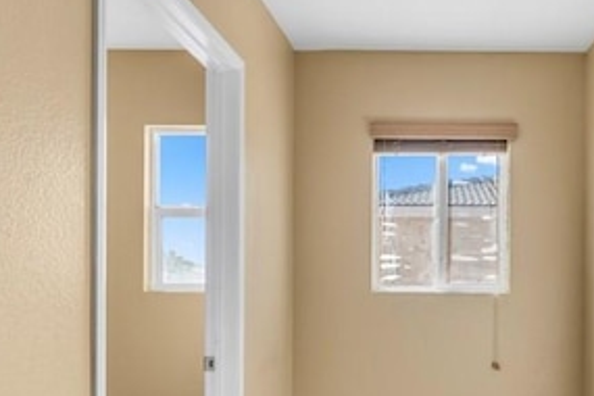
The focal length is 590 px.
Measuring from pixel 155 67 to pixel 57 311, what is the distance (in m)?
2.55

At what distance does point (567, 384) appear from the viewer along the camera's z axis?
113 inches

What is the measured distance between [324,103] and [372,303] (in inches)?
44.8

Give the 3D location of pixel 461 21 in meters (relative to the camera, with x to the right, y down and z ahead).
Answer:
(0.81, -0.85, 2.87)

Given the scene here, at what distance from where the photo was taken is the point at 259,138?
2.84m

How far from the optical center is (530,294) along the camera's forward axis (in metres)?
3.00

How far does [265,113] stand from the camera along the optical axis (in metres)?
2.93

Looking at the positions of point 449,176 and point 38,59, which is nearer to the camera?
point 38,59

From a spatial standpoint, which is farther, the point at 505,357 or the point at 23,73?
the point at 505,357

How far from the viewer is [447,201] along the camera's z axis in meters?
3.25

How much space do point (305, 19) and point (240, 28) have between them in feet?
1.75

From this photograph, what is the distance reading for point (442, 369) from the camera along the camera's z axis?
305 centimetres

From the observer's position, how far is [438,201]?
10.7 feet

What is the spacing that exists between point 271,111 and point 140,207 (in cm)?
108

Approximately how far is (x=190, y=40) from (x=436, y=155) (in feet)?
4.96

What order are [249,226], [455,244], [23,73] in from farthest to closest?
[455,244], [249,226], [23,73]

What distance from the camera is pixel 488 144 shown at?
3.21 metres

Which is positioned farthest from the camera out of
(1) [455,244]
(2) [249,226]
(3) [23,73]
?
(1) [455,244]

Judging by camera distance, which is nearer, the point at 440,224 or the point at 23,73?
the point at 23,73

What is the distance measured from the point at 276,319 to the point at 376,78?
1429 mm

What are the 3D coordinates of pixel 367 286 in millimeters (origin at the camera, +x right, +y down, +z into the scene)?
(397, 491, 3226)

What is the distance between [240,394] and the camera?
2444 millimetres

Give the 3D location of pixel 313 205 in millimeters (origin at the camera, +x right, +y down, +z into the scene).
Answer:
(113, 49, 3354)
